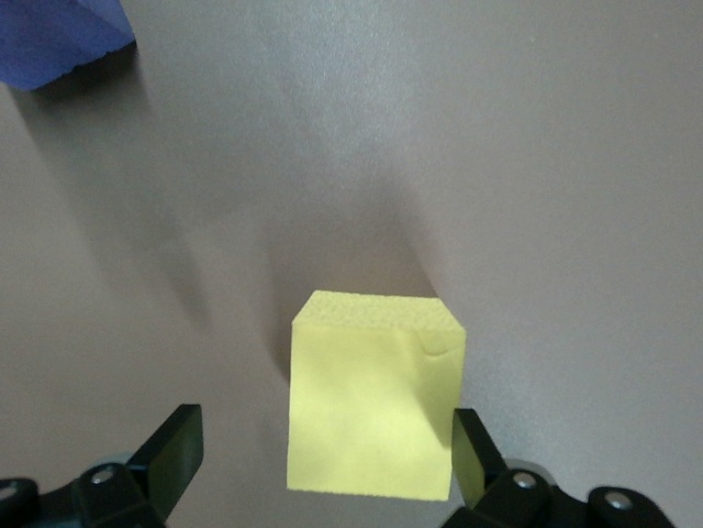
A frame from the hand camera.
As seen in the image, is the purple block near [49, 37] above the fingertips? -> yes
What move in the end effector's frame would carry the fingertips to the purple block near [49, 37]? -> left by 111 mm / up by 153 mm / forward by 18 mm
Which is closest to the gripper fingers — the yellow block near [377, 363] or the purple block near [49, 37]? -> yellow block
